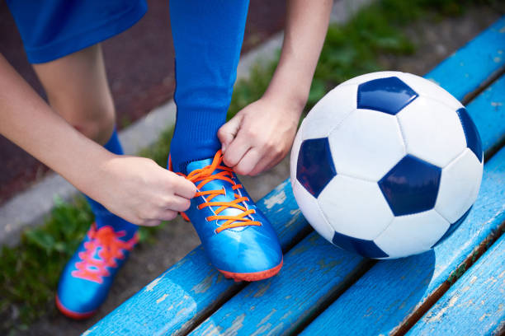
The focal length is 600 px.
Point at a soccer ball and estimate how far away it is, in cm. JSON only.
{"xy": [386, 165], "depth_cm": 61.3}
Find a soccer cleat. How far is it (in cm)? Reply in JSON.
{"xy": [232, 223], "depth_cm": 70.0}
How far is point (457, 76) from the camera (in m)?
0.877
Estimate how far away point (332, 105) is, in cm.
66.3
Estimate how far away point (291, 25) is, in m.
0.786
